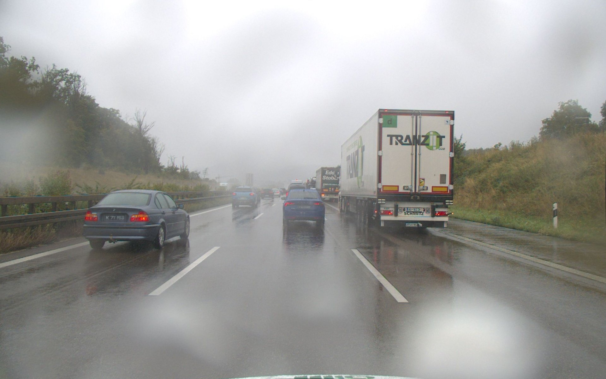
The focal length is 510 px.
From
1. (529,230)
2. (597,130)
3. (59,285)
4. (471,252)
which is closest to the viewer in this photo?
(59,285)

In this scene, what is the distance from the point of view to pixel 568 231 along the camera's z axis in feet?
56.5

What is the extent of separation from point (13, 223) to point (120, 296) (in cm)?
348

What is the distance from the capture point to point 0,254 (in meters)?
11.4

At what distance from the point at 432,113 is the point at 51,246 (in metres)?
12.0

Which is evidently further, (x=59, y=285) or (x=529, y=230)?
(x=529, y=230)

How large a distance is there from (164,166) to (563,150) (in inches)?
1096

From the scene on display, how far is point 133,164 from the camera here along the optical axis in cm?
1162

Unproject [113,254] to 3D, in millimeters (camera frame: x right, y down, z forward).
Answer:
(-4341, 1442, 11375)

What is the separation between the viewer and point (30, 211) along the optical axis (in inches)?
555

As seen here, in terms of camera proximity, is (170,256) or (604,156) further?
(604,156)

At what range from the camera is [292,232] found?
2022 cm

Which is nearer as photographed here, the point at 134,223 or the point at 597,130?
the point at 134,223

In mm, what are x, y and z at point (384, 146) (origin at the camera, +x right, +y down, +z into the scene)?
(2545, -1271, 17030)

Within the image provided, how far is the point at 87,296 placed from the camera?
11.3 m

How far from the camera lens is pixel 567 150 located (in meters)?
31.8

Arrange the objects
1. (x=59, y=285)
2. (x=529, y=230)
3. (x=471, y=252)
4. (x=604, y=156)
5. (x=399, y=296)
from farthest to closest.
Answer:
(x=604, y=156)
(x=529, y=230)
(x=471, y=252)
(x=59, y=285)
(x=399, y=296)

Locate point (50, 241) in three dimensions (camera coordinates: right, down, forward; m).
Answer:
(-6.92, 1.42, 13.70)

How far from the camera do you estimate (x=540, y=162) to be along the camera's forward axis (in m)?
32.6

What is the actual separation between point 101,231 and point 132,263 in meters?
0.95

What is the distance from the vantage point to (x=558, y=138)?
115 feet

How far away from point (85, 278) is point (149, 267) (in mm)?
1401

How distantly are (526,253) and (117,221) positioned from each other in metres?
9.69
